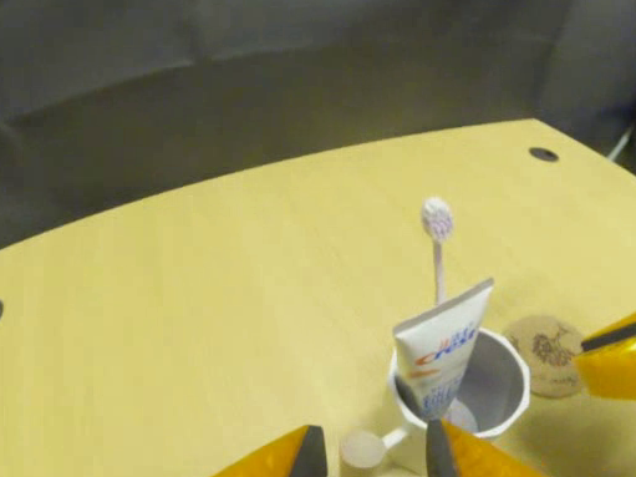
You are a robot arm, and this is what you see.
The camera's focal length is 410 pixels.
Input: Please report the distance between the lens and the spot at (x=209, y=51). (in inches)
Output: 18.7 in
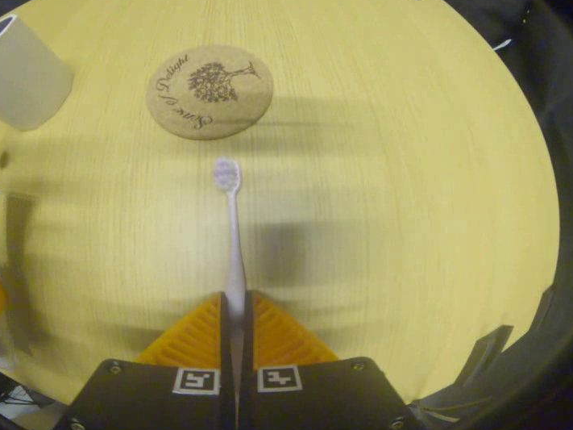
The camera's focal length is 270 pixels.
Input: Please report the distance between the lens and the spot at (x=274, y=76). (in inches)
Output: 6.8 in
